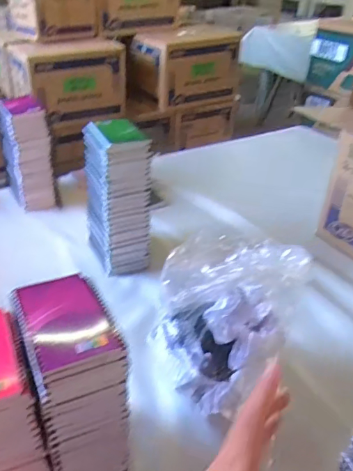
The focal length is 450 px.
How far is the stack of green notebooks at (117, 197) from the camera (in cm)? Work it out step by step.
Endpoints: (116, 119), (124, 274)
Physical size ≈ 30.7 cm
Apparent size = √((124 − 116)² + (274 − 119)²) = 155 px
Distance from the camera = focal length × physical size / apparent size = 450 × 30.7 / 155 = 89.1 cm
